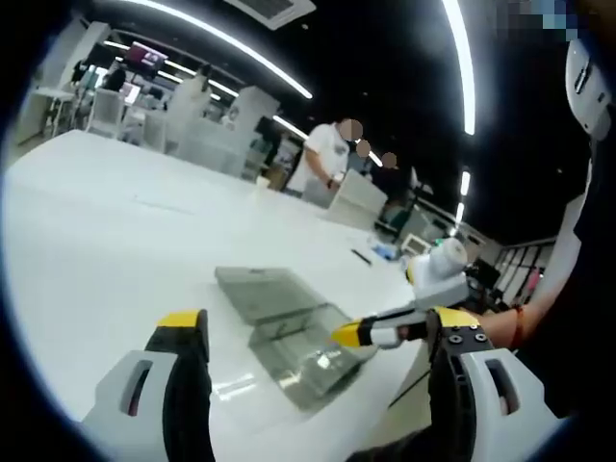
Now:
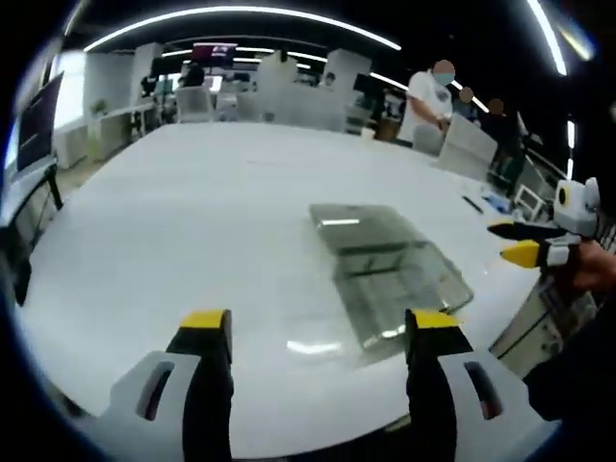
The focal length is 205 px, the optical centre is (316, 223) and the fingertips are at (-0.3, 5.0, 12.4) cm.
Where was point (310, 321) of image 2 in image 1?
[239, 388]
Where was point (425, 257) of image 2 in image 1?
[328, 316]
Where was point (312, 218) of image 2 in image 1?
[219, 281]
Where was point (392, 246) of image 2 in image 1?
[300, 311]
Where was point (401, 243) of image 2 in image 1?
[309, 308]
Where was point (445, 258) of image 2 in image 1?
[344, 315]
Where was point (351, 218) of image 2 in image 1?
[259, 284]
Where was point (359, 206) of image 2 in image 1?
[262, 269]
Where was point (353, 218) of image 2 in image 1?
[261, 284]
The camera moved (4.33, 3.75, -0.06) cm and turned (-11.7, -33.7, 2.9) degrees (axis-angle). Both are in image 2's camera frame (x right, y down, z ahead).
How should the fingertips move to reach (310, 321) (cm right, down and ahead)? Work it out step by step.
Match in image 1: (239, 388)
Lens distortion: too large to triangulate
Depth by eye ≈ 19.9 cm
Right of the camera ≈ -0.6 cm
Down from the camera ≈ 10.3 cm
Offset = (right, down, depth) - fingertips = (-0.6, 10.3, 19.9) - (-0.3, 5.0, 12.4) = (-0.3, 5.3, 7.5) cm
Between the fingers? no
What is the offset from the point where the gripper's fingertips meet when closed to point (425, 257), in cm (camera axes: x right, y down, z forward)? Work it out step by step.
Match in image 1: (328, 316)
Lens distortion: too large to triangulate
Depth by eye ≈ 28.5 cm
Right of the camera ≈ 17.1 cm
Down from the camera ≈ 5.3 cm
Offset = (right, down, depth) - fingertips = (17.1, 5.3, 28.5) - (-0.3, 5.0, 12.4) = (17.4, 0.3, 16.1) cm
Between the fingers? no
